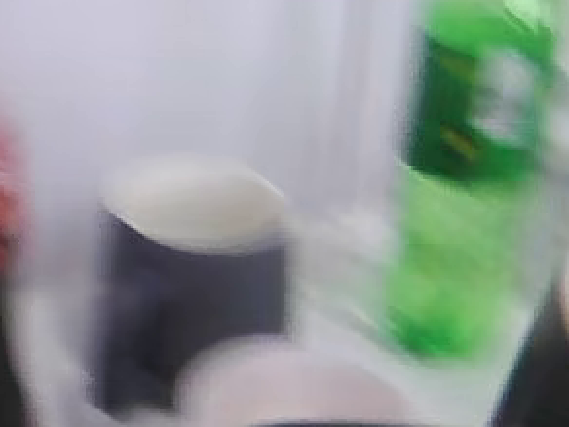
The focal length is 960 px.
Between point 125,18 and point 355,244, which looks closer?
point 125,18

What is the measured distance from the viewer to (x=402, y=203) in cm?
47.4

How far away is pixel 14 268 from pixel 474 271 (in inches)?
9.24

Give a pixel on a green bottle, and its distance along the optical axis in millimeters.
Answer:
[472, 112], 427 millimeters

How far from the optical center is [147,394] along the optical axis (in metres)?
0.389

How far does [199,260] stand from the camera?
1.298 feet

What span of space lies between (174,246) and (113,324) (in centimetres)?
4.1

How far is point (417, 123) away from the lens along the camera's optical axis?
1.464ft

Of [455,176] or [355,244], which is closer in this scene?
[455,176]

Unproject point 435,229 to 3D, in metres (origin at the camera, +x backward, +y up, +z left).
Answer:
(-0.460, -0.008, -0.069)

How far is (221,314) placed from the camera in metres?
0.405

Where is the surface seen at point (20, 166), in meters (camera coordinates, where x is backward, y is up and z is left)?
(-0.466, 0.024, 0.131)

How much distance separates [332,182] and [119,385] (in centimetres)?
26.2

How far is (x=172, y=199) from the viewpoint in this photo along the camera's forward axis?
0.448 m

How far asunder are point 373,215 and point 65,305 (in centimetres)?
22.1

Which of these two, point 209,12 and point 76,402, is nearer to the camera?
point 76,402

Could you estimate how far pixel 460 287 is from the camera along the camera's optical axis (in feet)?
1.536

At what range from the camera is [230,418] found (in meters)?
0.301
